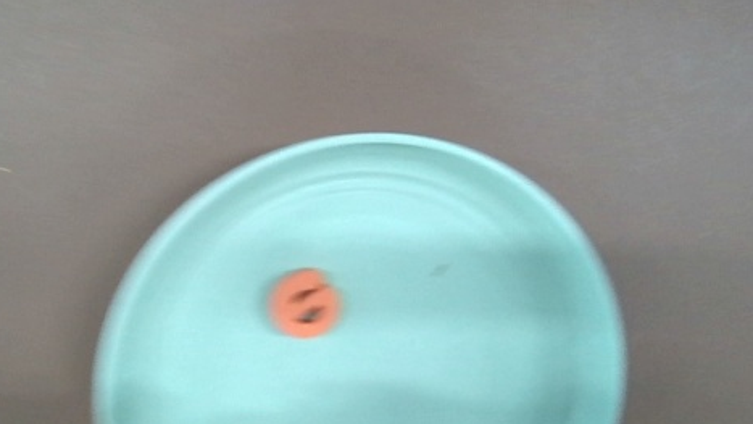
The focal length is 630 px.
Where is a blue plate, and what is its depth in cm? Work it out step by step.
Position in the image: (463, 382)
Edges: (110, 308), (622, 381)
Apparent size = sqrt((622 - 110)^2 + (381 - 308)^2) = 517 px
Physical size: about 19.6 cm
Depth = focal length * physical size / apparent size = 630 * 19.6 / 517 = 23.9 cm
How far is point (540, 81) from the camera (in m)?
0.243
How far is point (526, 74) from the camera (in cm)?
24.2
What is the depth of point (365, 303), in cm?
24.8
